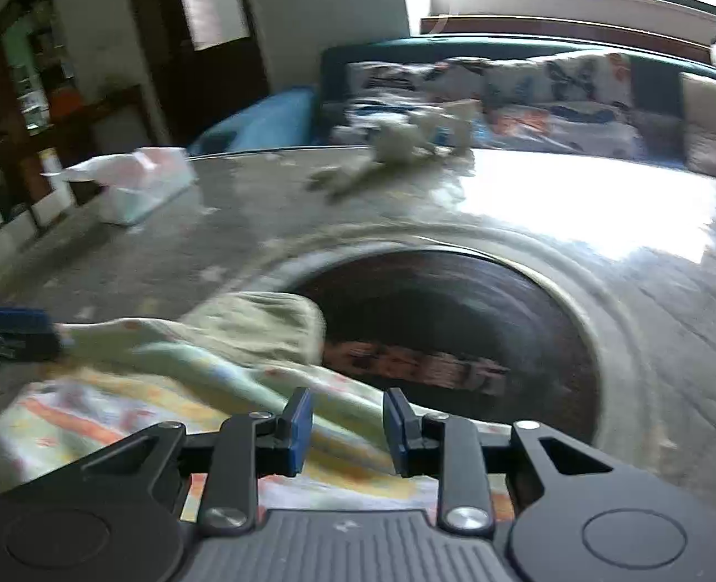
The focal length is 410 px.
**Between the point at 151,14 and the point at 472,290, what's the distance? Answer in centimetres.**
Around 268.8 centimetres

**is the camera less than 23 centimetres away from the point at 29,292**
No

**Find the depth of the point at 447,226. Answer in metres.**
Around 0.333 metres

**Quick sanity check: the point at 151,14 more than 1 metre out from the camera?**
Yes

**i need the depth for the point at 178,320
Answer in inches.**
Around 11.3 inches

